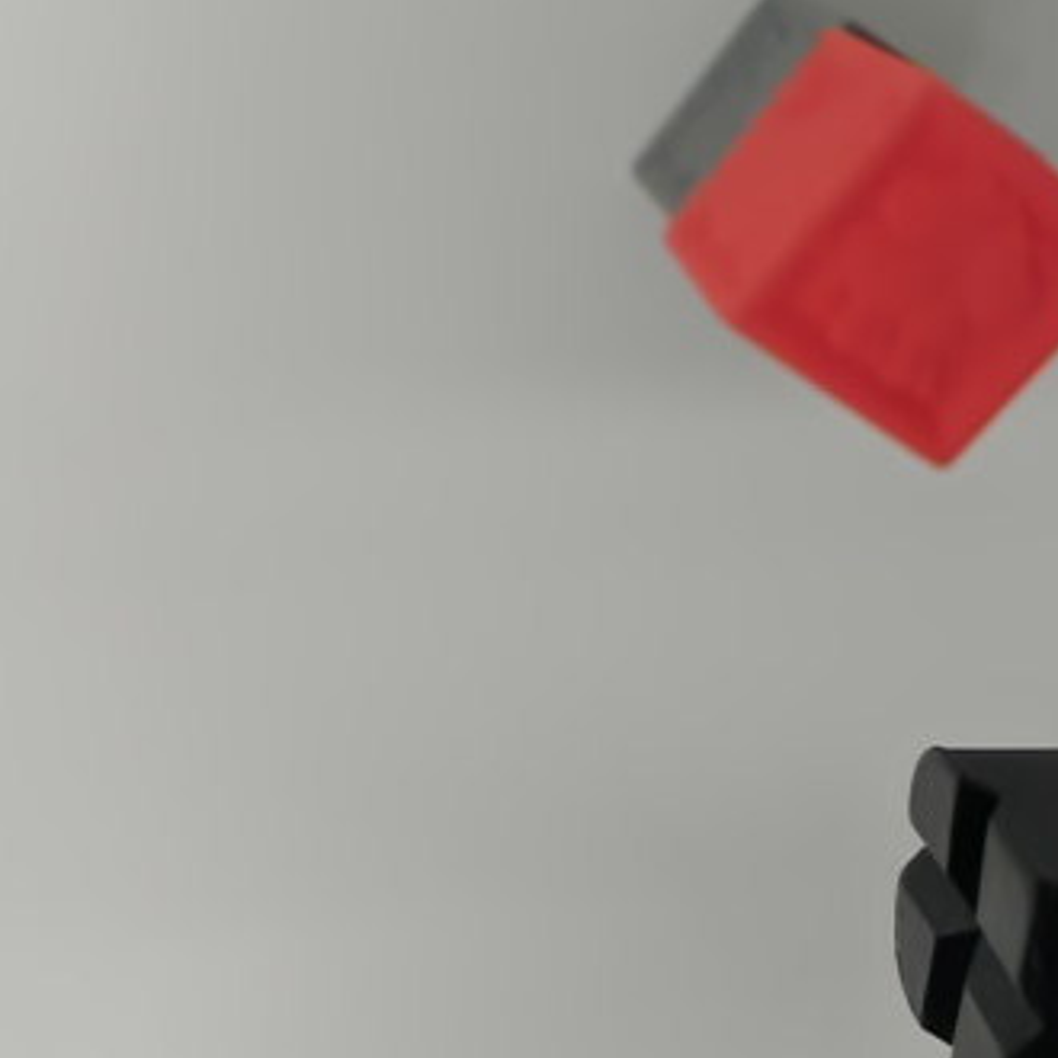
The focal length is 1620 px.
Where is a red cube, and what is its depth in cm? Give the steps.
Pixel: (905, 242)
Edge pixels: (747, 128), (1040, 367)
Size in pixels = sqrt((1040 - 747)**2 + (367 - 128)**2) = 378 px
Real size ~ 7.3 cm
Distance from the camera = focal length * real size / size in pixels = 1620 * 7.3 / 378 = 31.3 cm
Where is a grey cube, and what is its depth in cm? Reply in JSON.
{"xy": [738, 104], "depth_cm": 36.5}
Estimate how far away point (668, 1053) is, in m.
0.490
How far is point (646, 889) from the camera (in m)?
0.469
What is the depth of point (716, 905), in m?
0.471
